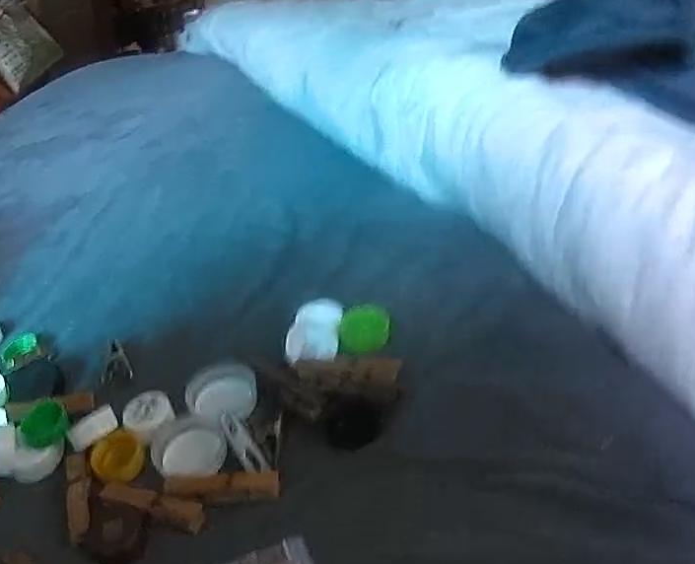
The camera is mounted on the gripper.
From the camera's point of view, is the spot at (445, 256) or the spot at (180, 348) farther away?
the spot at (445, 256)
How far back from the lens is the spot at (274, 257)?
18.3 in
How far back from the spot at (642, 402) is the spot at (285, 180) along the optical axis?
11.5 in
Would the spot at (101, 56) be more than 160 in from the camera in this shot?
no
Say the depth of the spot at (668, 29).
16.7 in
